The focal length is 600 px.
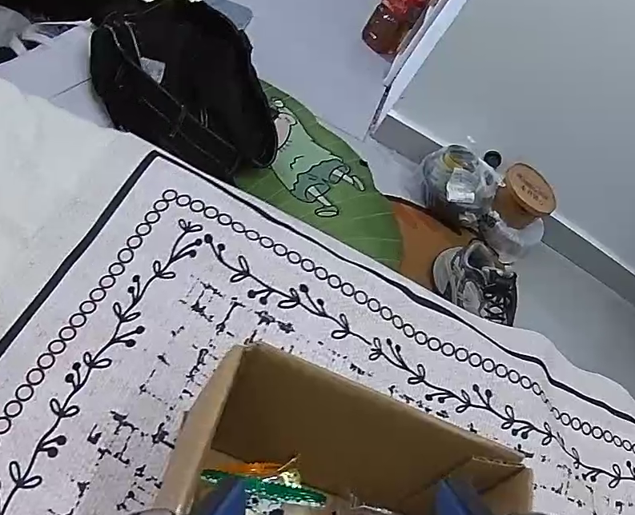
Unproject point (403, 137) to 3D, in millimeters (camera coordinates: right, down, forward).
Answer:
(193, -279, 1340)

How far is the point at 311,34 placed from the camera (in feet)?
5.142

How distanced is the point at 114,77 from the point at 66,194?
56.8cm

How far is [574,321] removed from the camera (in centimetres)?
128.6

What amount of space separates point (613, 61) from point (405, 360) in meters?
1.020

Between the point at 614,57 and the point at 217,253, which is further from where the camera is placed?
the point at 614,57

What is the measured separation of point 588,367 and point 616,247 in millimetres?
349

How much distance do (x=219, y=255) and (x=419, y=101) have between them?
1039 mm

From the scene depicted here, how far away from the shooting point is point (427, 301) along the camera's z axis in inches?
16.88

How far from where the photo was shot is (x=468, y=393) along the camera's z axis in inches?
15.39

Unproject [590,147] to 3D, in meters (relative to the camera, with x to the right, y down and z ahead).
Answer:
(0.609, -0.266, 1.235)

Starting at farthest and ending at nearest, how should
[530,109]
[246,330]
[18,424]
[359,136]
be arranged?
[359,136], [530,109], [246,330], [18,424]

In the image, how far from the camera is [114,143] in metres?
0.402

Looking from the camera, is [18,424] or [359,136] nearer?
[18,424]

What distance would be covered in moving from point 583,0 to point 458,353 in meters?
0.964

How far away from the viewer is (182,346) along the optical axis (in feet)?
1.083

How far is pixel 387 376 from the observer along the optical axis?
0.378 metres

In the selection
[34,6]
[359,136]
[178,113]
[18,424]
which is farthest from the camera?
[359,136]

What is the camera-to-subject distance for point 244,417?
268 millimetres

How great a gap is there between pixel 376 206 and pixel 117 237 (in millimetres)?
877

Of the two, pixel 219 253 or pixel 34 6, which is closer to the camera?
pixel 219 253

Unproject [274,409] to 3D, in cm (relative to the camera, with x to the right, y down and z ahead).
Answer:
(-2.0, 6.8, 26.1)

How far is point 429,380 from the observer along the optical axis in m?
0.390
